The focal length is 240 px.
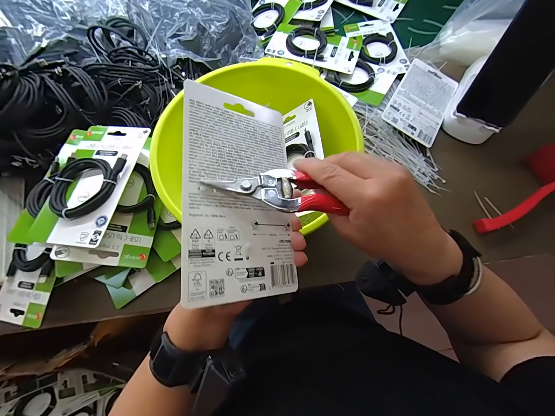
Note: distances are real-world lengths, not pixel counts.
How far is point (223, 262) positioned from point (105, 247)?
218 millimetres

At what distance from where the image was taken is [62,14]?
1.294ft

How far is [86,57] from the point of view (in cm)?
41.8

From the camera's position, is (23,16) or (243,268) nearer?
(243,268)

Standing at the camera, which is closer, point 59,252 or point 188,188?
point 188,188

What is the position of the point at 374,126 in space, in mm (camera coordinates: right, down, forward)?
(177, -150, 436)

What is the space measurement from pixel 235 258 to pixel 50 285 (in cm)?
31.0

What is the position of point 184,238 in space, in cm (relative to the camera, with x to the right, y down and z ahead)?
(-6.5, 2.1, 16.7)

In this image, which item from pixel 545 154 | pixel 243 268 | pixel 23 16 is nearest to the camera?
pixel 243 268

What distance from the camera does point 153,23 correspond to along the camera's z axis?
428 mm

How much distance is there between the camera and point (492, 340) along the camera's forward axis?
24.8cm

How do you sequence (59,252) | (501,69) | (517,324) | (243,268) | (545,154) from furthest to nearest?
(501,69) → (545,154) → (59,252) → (517,324) → (243,268)

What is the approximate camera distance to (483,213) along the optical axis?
38.8 cm

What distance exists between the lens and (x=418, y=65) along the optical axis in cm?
46.1

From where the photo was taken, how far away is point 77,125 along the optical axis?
0.378 metres

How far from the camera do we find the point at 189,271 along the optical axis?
0.534 feet

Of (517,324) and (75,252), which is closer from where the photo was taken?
(517,324)

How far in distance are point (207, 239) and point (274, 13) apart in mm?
569

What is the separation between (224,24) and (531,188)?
0.608m

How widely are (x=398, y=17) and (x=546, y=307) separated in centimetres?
117.8

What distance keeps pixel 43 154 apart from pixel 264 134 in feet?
1.264

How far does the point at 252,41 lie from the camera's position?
473mm

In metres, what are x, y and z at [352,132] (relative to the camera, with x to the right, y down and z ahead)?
(0.101, -0.101, 0.321)
